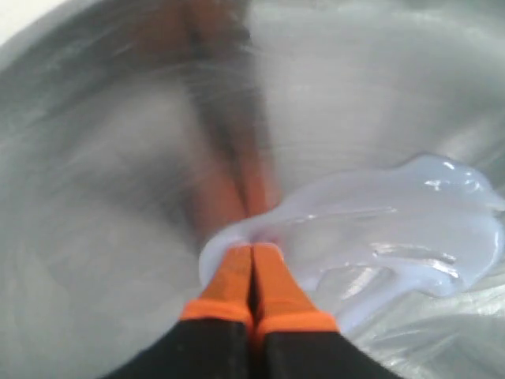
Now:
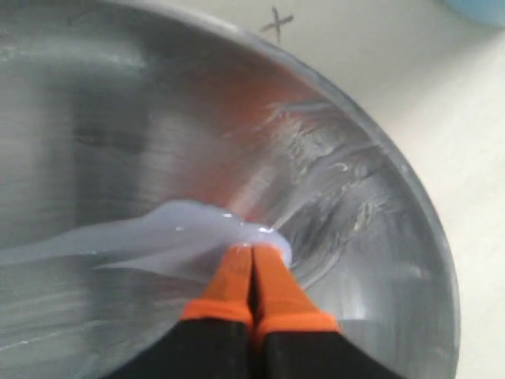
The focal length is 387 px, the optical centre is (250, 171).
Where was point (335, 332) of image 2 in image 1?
on the gripper
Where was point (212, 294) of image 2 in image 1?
on the gripper
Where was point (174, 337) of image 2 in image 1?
on the gripper
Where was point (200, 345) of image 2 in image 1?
on the gripper
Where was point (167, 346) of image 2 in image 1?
on the gripper
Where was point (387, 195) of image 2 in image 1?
out of view
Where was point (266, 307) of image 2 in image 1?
on the gripper
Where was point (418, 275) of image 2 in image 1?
out of view
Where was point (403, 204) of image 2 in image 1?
out of view
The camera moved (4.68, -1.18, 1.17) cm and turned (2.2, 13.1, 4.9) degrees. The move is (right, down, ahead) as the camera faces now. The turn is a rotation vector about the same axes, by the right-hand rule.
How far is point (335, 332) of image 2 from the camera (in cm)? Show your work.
In image 1: it moves with the camera, so can't triangulate
Estimated depth ≈ 7.6 cm
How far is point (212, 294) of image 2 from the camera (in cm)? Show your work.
In image 1: it moves with the camera, so can't triangulate
Estimated depth ≈ 8.6 cm
